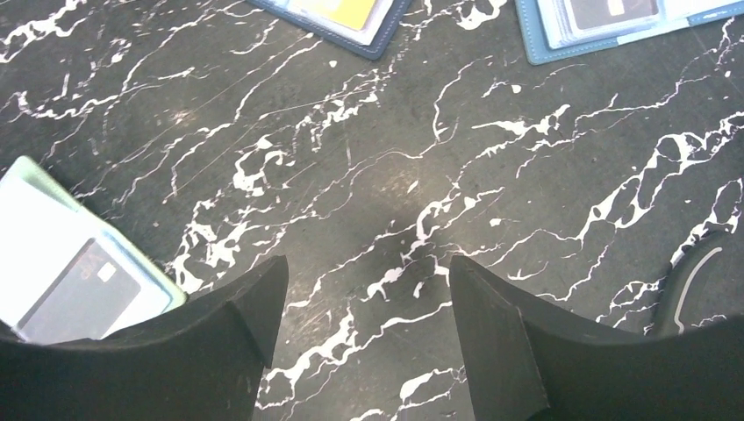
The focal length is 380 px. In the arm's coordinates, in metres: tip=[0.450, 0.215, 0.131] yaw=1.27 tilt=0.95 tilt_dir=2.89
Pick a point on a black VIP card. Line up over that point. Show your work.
Black VIP card: at (73, 313)
Spot straight below the gripper: (380, 253)
Offset right in the picture ~ -0.215 m
Offset up in the picture ~ -0.039 m
Picture right, in the arm's axes = (cos(yaw), sin(yaw)) = (cos(1.27), sin(1.27)) = (0.296, 0.955)
Picture up, in the arm's axes = (-sin(yaw), cos(yaw)) = (-0.955, 0.296)
Move = offset right * picture right + offset up * picture up = -0.215 * (0.296, 0.955) + (-0.039) * (-0.955, 0.296) = (-0.026, -0.217) m
New position = tip + move = (0.450, 0.215) + (-0.026, -0.217) = (0.424, -0.002) m
Length of the move = sqrt((-0.026)**2 + (-0.217)**2) = 0.219 m
Lined up before the move (within 0.02 m)? 0.219 >= 0.02, so no
